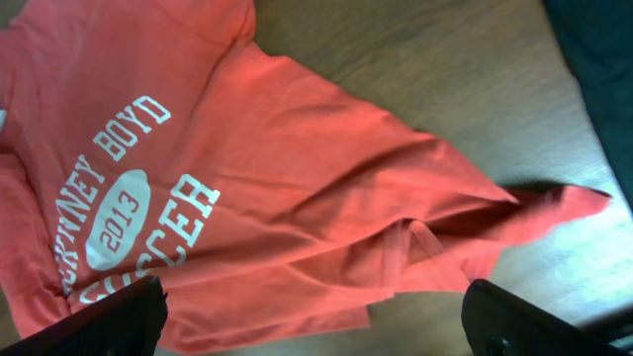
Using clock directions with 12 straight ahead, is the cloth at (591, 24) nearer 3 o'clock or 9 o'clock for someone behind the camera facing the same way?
3 o'clock
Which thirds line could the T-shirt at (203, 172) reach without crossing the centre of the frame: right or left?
left
